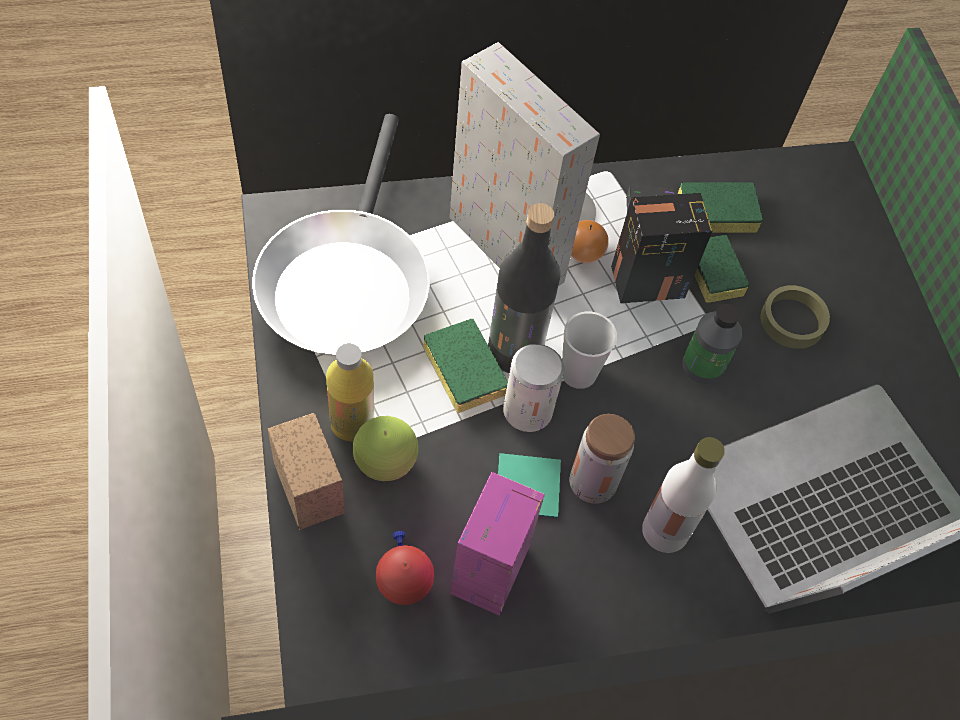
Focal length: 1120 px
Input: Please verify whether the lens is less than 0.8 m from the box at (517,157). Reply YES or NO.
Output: NO.
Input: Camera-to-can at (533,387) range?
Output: Roughly 1.37 m.
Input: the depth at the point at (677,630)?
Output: Roughly 1.35 m.
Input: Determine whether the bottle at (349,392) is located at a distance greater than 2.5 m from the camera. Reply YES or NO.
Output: NO.
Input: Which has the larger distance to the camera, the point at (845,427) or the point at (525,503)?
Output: The point at (845,427).
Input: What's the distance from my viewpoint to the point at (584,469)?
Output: Roughly 1.37 m.
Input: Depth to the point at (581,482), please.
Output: Roughly 1.39 m.
